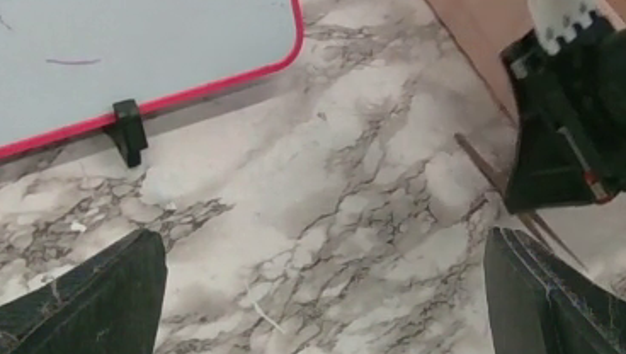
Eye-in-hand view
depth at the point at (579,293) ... 104 mm
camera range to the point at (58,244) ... 427 mm
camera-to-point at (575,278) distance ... 113 mm
